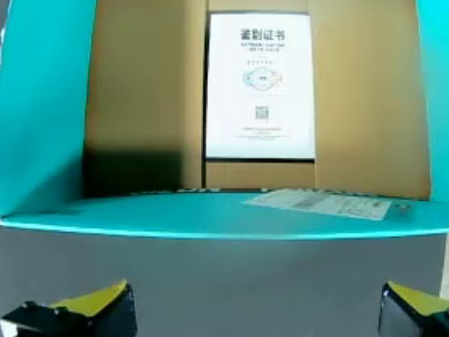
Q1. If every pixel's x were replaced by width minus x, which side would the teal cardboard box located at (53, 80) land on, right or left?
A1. right

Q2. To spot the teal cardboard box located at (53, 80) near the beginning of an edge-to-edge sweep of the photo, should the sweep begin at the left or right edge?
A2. left

